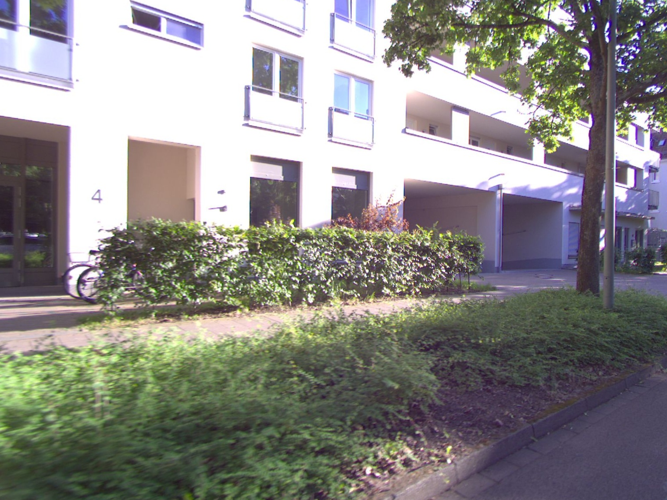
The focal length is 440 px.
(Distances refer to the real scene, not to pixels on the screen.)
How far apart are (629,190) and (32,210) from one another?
3280 centimetres

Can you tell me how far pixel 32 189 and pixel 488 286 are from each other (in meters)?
12.4

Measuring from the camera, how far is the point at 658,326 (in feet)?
19.5

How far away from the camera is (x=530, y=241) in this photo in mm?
24826

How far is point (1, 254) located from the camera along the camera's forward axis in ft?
36.5

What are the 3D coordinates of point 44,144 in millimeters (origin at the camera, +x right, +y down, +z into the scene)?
(-7341, -2603, 11558)

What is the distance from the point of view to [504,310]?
5919 millimetres

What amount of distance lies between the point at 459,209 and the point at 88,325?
58.6 feet

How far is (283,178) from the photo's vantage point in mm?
13053

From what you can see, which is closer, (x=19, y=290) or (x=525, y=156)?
(x=19, y=290)

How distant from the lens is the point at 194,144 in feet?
37.5

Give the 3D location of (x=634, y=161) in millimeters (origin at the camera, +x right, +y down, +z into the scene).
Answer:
(20842, -5877, 28898)

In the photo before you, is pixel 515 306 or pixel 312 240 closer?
pixel 515 306

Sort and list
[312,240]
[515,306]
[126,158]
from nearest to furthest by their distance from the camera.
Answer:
[515,306] → [312,240] → [126,158]

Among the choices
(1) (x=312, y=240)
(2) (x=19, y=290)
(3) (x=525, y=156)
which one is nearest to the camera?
(1) (x=312, y=240)

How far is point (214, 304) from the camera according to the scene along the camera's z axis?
794 cm

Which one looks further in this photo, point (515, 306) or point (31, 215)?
point (31, 215)

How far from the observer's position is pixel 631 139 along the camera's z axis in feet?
93.0

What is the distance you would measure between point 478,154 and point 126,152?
13461 millimetres

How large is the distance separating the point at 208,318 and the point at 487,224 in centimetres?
1565

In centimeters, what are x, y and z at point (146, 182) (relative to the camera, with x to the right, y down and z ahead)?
(-536, -189, 1286)

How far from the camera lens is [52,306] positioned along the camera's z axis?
8.25 meters

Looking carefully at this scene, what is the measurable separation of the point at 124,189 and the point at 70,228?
1.39 meters
